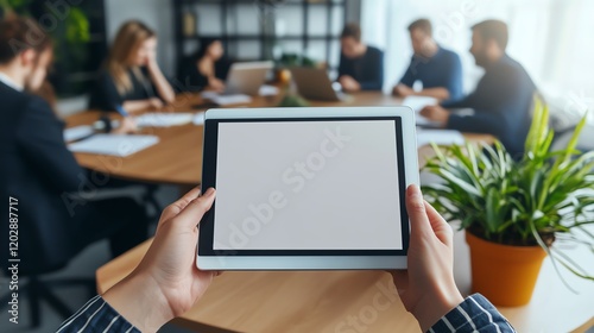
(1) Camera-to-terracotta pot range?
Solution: Depth: 1.36 meters.
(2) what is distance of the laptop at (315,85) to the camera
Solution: Looks like 3.26 meters.
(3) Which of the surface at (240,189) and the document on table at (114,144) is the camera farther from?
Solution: The document on table at (114,144) is farther.
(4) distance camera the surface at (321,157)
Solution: Somewhere near 1.33 meters.
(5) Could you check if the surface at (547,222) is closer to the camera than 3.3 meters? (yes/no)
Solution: yes
